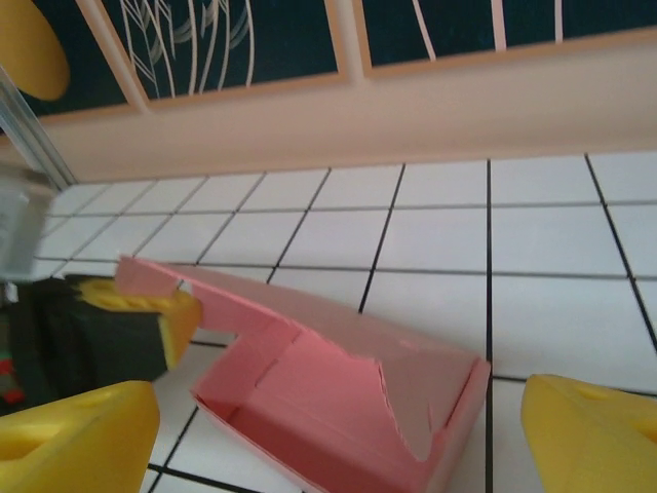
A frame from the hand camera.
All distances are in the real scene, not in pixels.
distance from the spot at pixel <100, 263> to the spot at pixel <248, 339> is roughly 12.0 inches
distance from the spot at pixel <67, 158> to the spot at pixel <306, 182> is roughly 20.2 inches
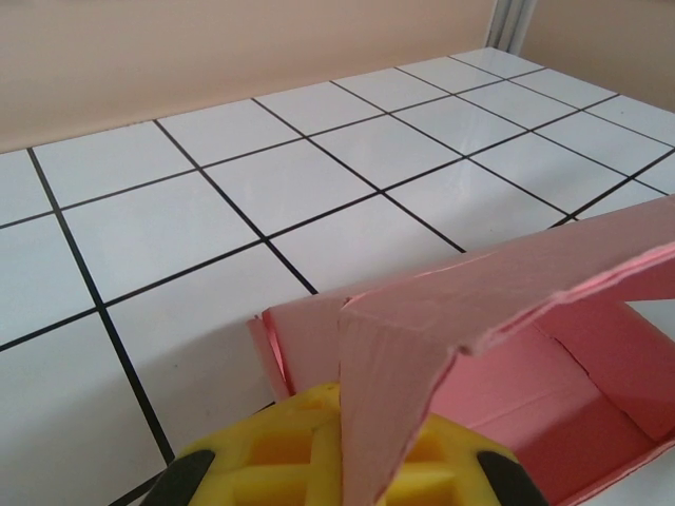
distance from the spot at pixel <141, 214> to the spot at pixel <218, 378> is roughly 5.6 inches
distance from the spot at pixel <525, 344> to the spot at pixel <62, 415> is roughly 8.7 inches
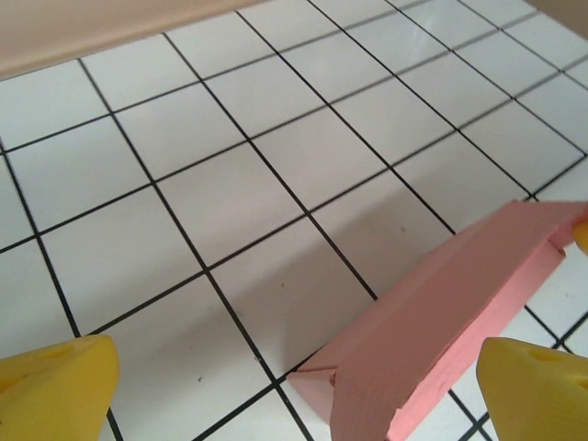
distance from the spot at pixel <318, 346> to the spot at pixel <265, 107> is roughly 9.7 inches
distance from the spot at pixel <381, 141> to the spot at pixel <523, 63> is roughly 9.9 inches
